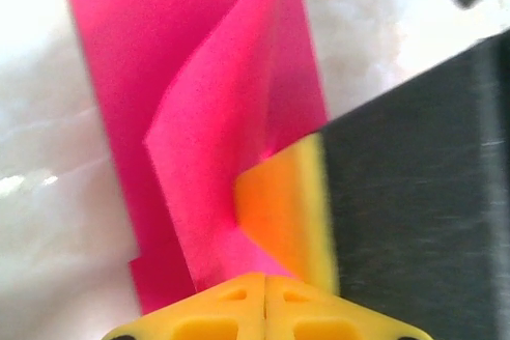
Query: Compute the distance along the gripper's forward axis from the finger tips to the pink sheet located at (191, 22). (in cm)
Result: 6.1 centimetres
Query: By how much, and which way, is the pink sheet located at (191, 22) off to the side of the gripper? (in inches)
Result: 0.9 inches left
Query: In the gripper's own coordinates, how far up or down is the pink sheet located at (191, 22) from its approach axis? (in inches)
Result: 2.0 inches up
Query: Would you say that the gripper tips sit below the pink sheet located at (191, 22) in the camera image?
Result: yes
